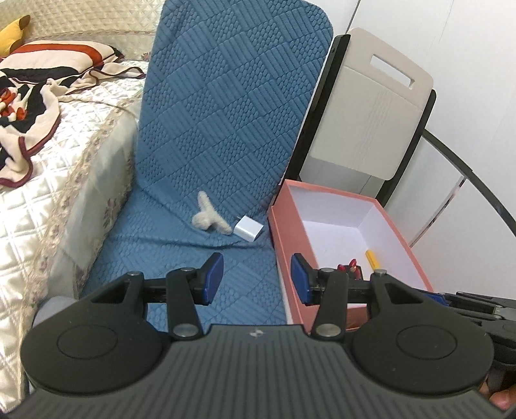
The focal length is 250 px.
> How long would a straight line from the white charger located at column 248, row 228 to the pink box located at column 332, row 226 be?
11.3 in
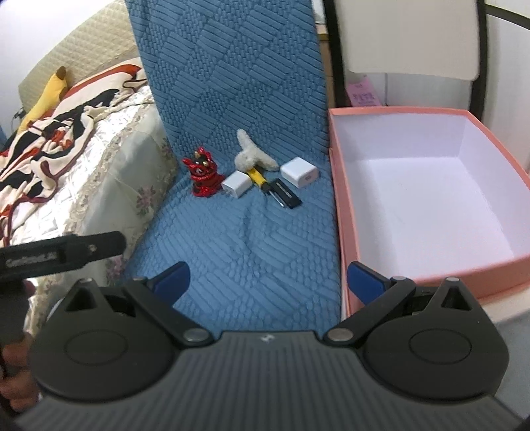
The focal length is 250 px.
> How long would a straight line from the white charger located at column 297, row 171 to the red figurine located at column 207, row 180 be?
6.4 in
